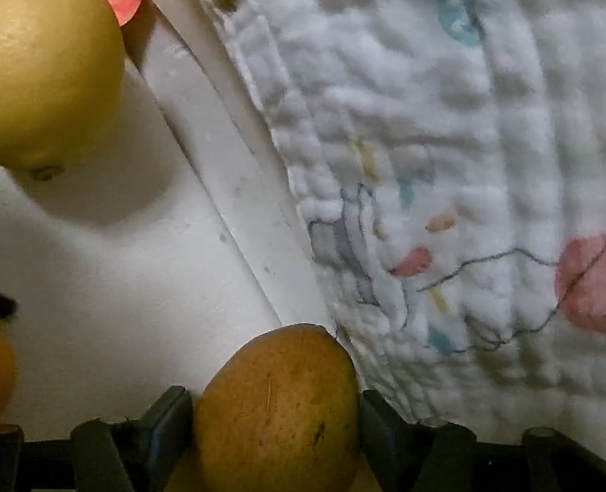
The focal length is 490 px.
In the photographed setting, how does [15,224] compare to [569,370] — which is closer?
[569,370]

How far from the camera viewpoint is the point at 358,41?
0.08 metres

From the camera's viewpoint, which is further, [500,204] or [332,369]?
[332,369]

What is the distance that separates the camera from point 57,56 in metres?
0.11

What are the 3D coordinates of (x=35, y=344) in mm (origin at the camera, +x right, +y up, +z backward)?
(-81, -29, -135)

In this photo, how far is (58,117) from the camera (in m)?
0.11

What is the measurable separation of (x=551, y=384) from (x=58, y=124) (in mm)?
128

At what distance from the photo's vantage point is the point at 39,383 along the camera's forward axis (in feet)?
0.44

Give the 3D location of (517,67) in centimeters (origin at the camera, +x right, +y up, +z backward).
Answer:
(3.2, 2.7, -6.7)

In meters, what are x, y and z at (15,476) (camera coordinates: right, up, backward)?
(-0.046, -0.037, -0.064)

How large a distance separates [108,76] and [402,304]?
0.09 m

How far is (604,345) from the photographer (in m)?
0.07

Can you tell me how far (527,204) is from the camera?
74 mm

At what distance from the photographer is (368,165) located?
93 mm

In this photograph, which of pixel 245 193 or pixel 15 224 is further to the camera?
pixel 245 193

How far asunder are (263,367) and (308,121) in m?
0.06

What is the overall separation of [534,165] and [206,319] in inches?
4.97

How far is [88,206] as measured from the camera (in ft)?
0.50

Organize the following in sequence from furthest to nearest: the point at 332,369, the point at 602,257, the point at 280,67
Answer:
the point at 332,369 → the point at 280,67 → the point at 602,257

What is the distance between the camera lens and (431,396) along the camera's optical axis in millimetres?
107

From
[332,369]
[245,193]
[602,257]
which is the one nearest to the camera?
[602,257]

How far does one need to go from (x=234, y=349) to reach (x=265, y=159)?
6.8cm
